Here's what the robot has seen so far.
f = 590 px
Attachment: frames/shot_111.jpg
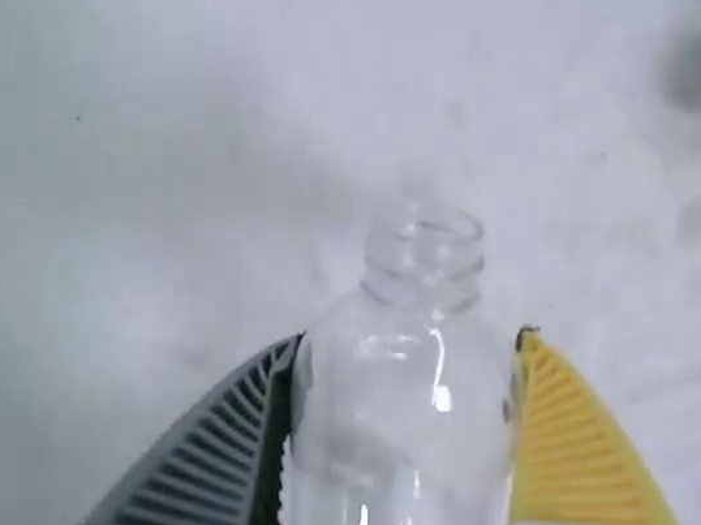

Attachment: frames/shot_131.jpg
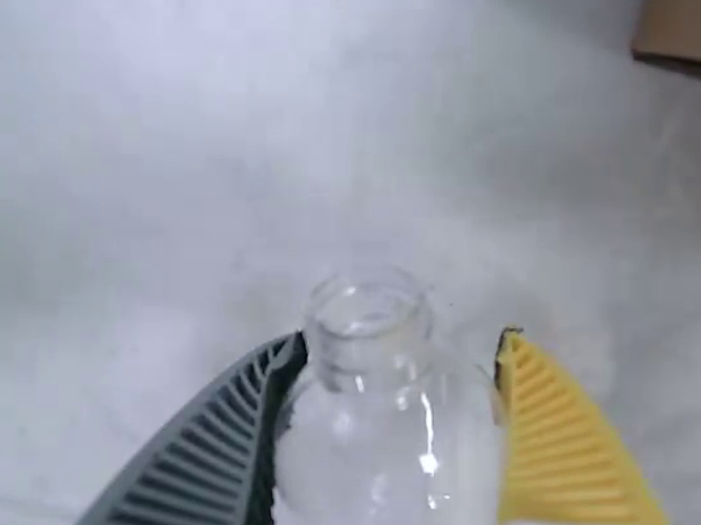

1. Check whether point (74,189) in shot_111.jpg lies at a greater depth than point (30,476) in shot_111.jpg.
no
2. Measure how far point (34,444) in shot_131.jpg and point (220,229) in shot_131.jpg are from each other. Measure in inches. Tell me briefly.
Close to 3.1 in.
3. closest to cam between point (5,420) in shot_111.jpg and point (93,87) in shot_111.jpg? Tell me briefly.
That would be point (93,87) in shot_111.jpg.
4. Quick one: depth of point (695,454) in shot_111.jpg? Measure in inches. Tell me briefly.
Close to 7.0 in.
